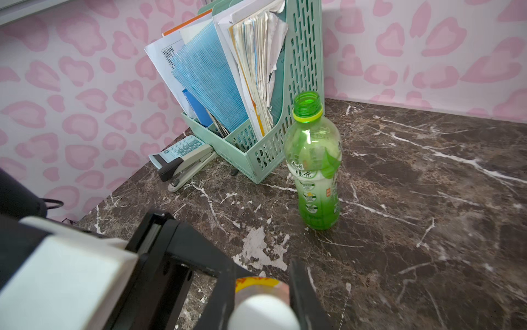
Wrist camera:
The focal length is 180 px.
Q1. Measured horizontally, which is nearer the right border of the photo: the stapler or the green bottle seen at <313, 149>? Return JSON.
A1. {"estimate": "the green bottle"}

Q2. Left or right: which direction should I push the stapler to close its gap with the photo's centre line? Return JSON.
A2. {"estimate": "right"}

Q3. If a robot cleared objects in order of distance from the camera, farthest first, would the stapler be cleared before the green bottle seen at <313, 149>? Return JSON.
A3. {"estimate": "yes"}

Q4. A helper must lay a rope straight from the camera to one object. Which requires the shortest rope, the green bottle seen at <313, 149> or the stapler? Return JSON.
A4. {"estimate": "the green bottle"}

